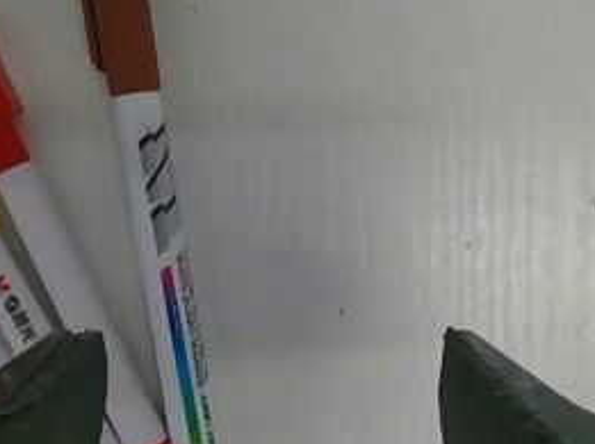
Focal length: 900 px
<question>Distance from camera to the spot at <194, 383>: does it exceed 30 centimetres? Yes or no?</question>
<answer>No.</answer>
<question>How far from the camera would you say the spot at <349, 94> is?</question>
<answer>I'd estimate 19.3 centimetres.</answer>
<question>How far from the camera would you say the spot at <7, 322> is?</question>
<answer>I'd say 18.3 centimetres.</answer>
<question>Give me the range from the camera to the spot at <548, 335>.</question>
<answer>19.9 centimetres, roughly.</answer>
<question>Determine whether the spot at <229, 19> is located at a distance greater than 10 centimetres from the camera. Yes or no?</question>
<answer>Yes.</answer>
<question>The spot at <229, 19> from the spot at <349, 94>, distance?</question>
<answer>Around 3.0 centimetres, point to point.</answer>
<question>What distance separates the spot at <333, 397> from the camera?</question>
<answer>Estimated at 19.9 centimetres.</answer>
